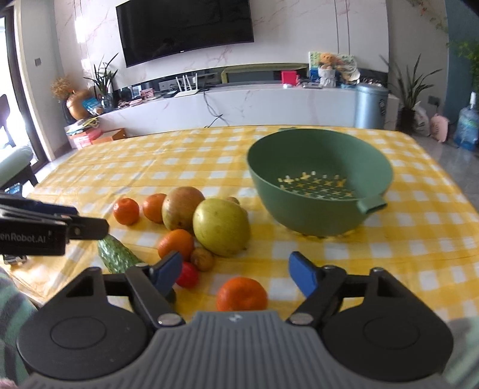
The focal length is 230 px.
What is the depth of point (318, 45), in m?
1.442
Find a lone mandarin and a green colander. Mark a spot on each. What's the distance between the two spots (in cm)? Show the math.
Lone mandarin: pixel (242, 293), depth ≈ 18.3 cm
Green colander: pixel (320, 161), depth ≈ 36.2 cm
Gap across the image ≈ 20.4 cm
Depth gap = 36.2 − 18.3 = 17.9 cm
Total distance = √(gap across the image² + depth gap²) = √(20.4² + 17.9²) = 27.1 cm
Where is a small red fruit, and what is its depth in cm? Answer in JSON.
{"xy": [188, 275], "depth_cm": 22.7}
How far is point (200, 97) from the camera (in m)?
1.676
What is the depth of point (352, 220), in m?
0.223
